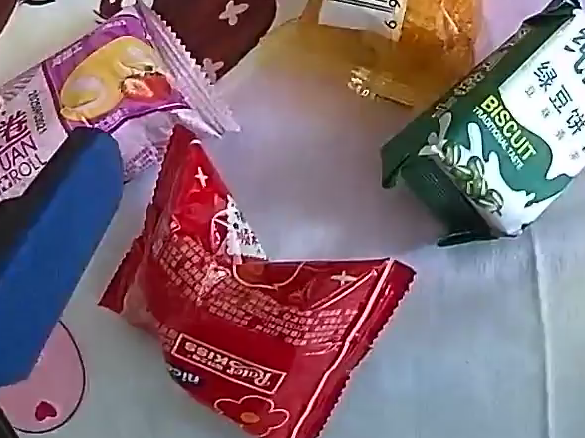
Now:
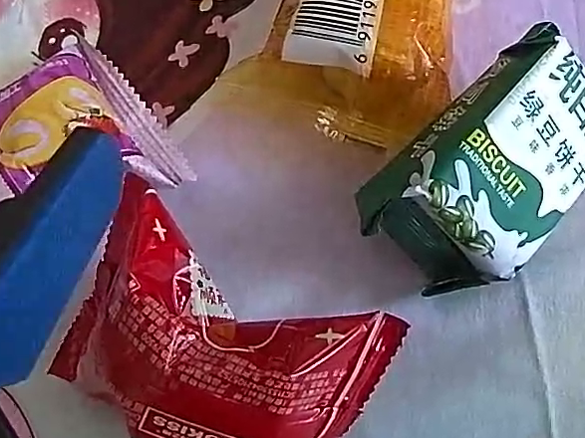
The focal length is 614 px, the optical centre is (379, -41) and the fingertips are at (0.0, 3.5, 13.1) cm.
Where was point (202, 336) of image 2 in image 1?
[232, 273]
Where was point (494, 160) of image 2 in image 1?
[506, 125]
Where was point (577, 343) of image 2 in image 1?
[578, 300]
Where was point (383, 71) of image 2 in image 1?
[411, 36]
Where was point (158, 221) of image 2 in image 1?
[201, 169]
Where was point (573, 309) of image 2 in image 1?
[578, 267]
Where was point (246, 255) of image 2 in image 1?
[283, 198]
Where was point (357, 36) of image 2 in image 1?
[388, 3]
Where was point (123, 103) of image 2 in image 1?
[175, 59]
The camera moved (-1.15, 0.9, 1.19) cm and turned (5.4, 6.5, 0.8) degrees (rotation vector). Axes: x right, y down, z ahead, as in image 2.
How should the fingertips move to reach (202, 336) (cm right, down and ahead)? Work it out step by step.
Same point in image 1: (232, 273)
Lens distortion: too large to triangulate
Estimated depth: about 10.9 cm
Right of the camera: about -3.8 cm
Down from the camera: about 8.1 cm
Offset = (right, down, depth) - fingertips = (-3.8, 8.1, 10.9) - (0.0, 3.5, 13.1) = (-3.8, 4.6, -2.2) cm
Between the fingers? no
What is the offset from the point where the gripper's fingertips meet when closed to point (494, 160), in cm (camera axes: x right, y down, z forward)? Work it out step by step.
Same point in image 1: (506, 125)
Lens distortion: small
Corrected for the turn = (506, 125) rotated by (-5.4, -6.5, -0.8) degrees = (440, 184)
Disparity in x = 440 - 494 = -54 px
Pixels from centre = 440 - 379 = 61 px
Depth = (focal length * move right - pixels from centre * move ahead) / disparity = (614 * (-1.15) - 61 * 1.19) / (-54) = (-706.1 - 72.59) / (-54) = -778.69 / (-54) = 14.4 cm
Right of the camera: about 2.9 cm
Down from the camera: about 5.0 cm
Offset = (right, down, depth) - fingertips = (2.9, 5.0, 14.4) - (0.0, 3.5, 13.1) = (2.9, 1.5, 1.3) cm
Between the fingers? maybe
